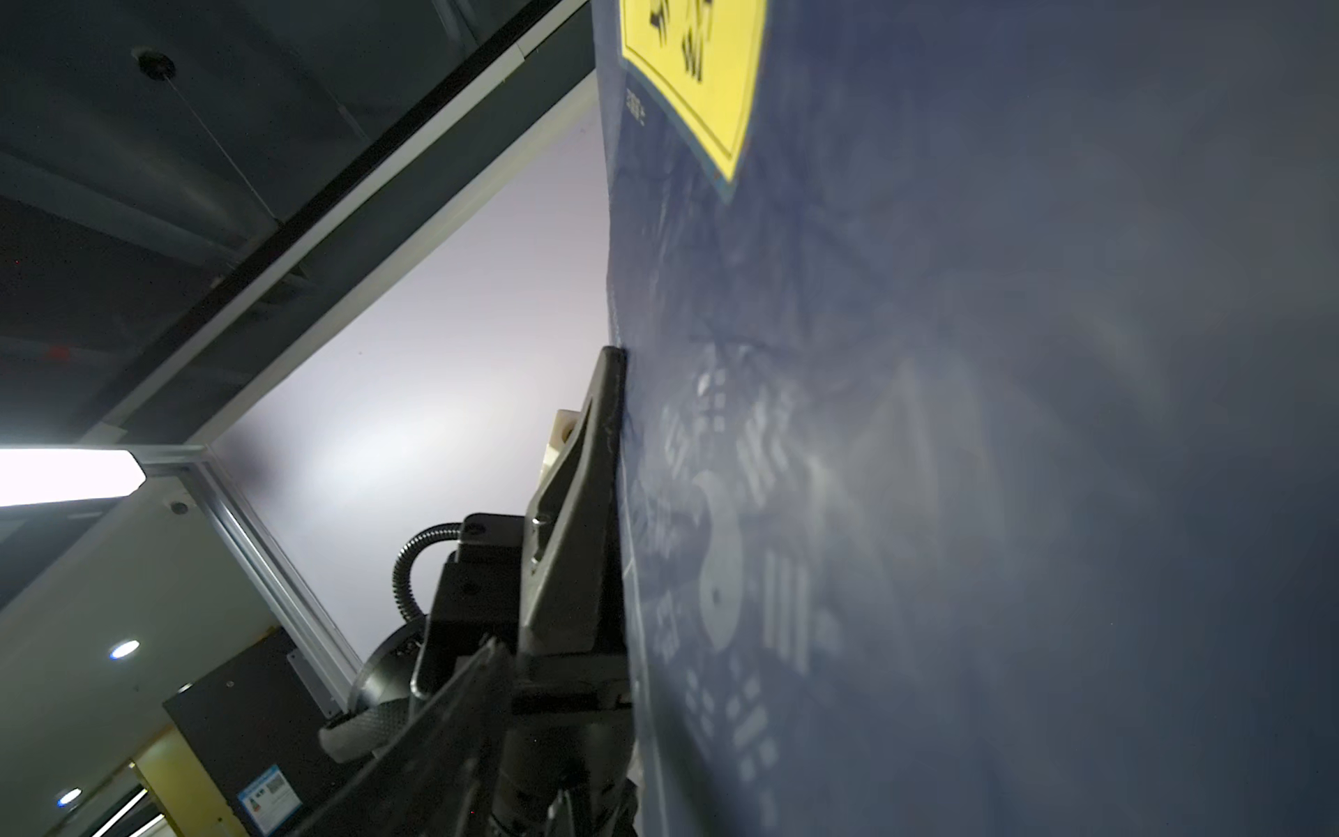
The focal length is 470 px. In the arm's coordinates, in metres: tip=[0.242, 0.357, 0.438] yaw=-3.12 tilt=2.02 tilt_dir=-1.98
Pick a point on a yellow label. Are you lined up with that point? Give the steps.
Yellow label: at (690, 42)
Where the gripper would land if lowered vertically: (670, 671)
Gap right in the image ≈ 0.071 m
Gap up in the image ≈ -0.030 m, ignoring height (the point only appears above the landing spot because of the viewpoint)
Image right, in the arm's axes = (cos(yaw), sin(yaw)) = (cos(-3.12), sin(-3.12)) = (-1.000, -0.022)
Image up, in the arm's axes = (-sin(yaw), cos(yaw)) = (0.022, -1.000)
Move = gap right · image right + gap up · image up = 0.071 · (-1.000, -0.022) + (-0.030) · (0.022, -1.000) = (-0.072, 0.028) m
Goal = tip + move = (0.242, 0.357) + (-0.072, 0.028) = (0.170, 0.385) m
Distance to move = √((-0.072)² + 0.028²) = 0.077 m
Lined up (within 0.02 m)? 0.077 ≥ 0.02, so no
